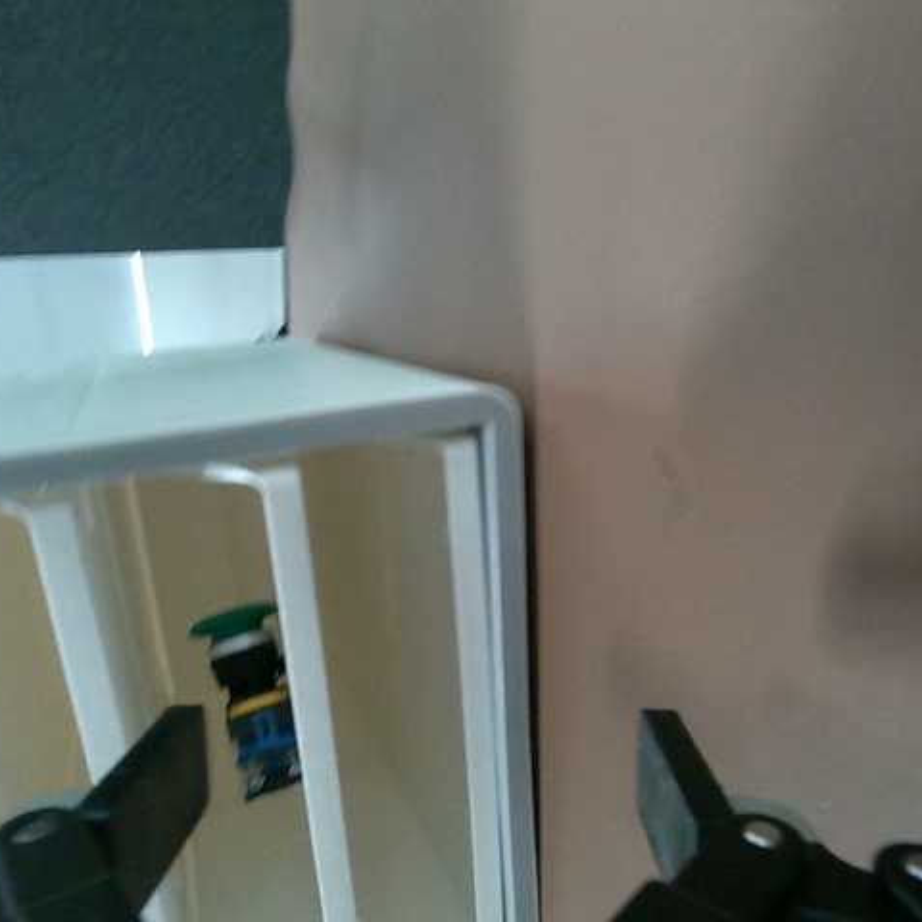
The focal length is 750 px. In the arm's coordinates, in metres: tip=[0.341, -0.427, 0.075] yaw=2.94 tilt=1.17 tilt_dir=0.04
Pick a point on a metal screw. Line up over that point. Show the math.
Metal screw: pixel (921, 865)
Spot straight below the gripper: (711, 663)
Error right in the picture ≈ 0.085 m
Error up in the picture ≈ 0.030 m, after correcting for the viewing angle (in raw pixels, the point is below the landing spot)
Picture right, in the arm's axes = (cos(yaw), sin(yaw)) = (cos(2.94), sin(2.94)) = (-0.980, 0.200)
Picture up, in the arm's axes = (-sin(yaw), cos(yaw)) = (-0.200, -0.980)
Move = error right × picture right + error up × picture up = 0.085 × (-0.980, 0.200) + 0.030 × (-0.200, -0.980) = (-0.089, -0.012) m
Target = tip + move = (0.341, -0.427) + (-0.089, -0.012) = (0.252, -0.439) m
Distance to move = √((-0.089)² + (-0.012)²) = 0.090 m
Lined up before the move (within 0.02 m)? 0.090 ≥ 0.02, so no
